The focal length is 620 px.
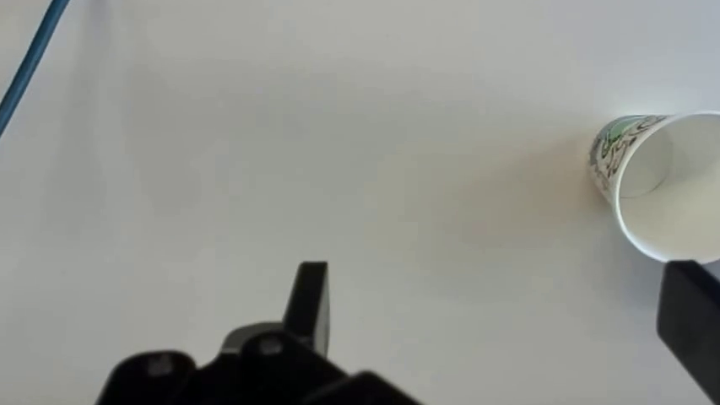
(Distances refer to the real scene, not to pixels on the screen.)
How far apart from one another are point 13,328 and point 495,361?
15.70 inches

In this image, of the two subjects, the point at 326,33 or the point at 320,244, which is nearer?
the point at 326,33

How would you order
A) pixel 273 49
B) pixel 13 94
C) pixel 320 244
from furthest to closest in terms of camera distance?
pixel 320 244
pixel 273 49
pixel 13 94

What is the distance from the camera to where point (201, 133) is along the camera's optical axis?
468 millimetres

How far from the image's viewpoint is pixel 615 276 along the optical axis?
0.465 metres

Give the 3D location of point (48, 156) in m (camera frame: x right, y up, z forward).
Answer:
(-0.239, 0.035, 0.484)

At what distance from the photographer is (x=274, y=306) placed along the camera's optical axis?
19.53 inches

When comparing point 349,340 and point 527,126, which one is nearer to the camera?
point 527,126

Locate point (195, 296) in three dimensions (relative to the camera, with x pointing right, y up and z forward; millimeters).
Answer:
(-132, -76, 501)

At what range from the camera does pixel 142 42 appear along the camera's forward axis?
1.495 feet

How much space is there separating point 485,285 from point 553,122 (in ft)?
0.437

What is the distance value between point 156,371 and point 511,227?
0.386 m

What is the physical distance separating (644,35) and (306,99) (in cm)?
24.0

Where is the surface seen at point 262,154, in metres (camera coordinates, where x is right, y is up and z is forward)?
(-0.073, 0.036, 0.467)

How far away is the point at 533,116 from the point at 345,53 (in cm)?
14.2

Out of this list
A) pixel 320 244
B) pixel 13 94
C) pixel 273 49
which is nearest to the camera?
pixel 13 94

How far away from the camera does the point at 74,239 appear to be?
499mm

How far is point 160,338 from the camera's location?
514 millimetres

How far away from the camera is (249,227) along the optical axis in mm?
482

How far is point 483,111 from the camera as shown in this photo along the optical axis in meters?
0.443

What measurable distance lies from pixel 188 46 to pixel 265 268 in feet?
0.578

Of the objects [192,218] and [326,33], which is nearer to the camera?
[326,33]

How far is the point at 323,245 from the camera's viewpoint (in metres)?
0.480
